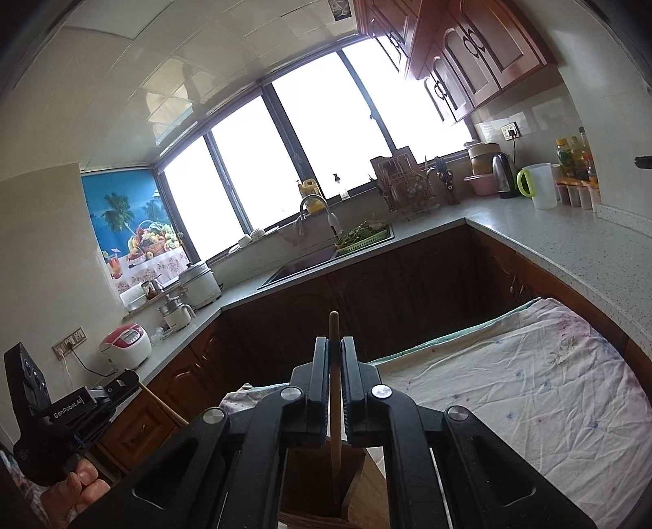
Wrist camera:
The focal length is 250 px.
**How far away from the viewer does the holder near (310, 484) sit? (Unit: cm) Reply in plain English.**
From the viewpoint of this photo, the holder near (310, 484) is 17.2 cm away.

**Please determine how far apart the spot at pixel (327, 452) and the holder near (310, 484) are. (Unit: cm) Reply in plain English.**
The holder near (310, 484) lies at a distance from the spot at pixel (327, 452) of about 4.2 cm.

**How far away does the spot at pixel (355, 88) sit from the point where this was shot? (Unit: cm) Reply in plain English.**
From the viewpoint of this photo, the spot at pixel (355, 88) is 149.4 cm away.

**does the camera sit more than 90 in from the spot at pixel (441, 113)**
No.

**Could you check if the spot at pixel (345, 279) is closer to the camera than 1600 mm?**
Yes.

